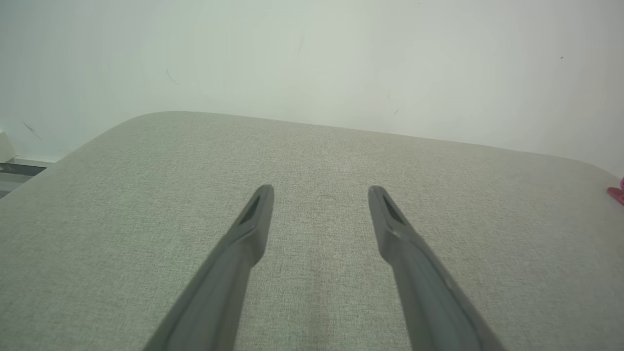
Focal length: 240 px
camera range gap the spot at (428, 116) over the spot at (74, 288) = 48 cm
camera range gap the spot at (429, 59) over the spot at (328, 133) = 14 cm
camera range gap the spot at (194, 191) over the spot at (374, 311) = 7 cm
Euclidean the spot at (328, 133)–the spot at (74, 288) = 37 cm
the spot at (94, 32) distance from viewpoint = 52 cm
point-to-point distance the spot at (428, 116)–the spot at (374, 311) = 61 cm
